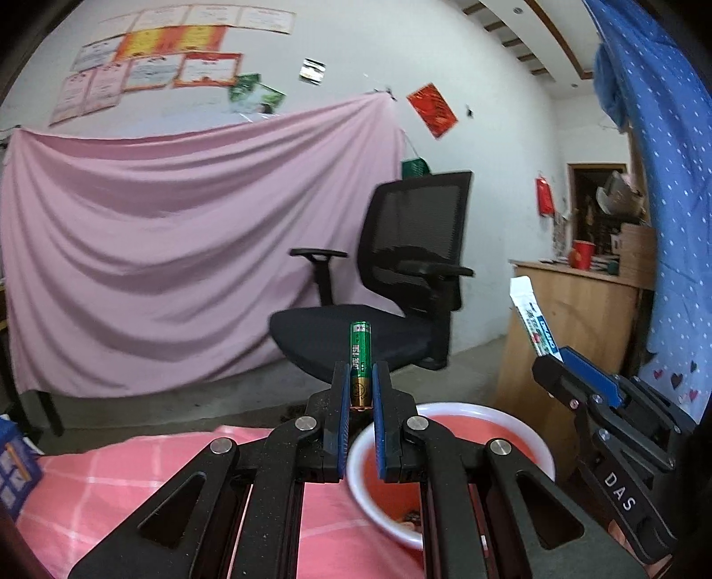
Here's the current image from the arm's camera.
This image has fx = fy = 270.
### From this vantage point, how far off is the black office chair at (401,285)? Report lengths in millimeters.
960 mm

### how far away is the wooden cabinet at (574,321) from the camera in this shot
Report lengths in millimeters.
565 mm

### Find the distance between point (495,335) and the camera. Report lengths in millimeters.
2026 mm

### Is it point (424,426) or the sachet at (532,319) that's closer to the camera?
Point (424,426)

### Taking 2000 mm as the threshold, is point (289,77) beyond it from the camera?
No

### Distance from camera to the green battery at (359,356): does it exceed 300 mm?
No

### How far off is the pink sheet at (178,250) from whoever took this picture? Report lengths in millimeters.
799 mm

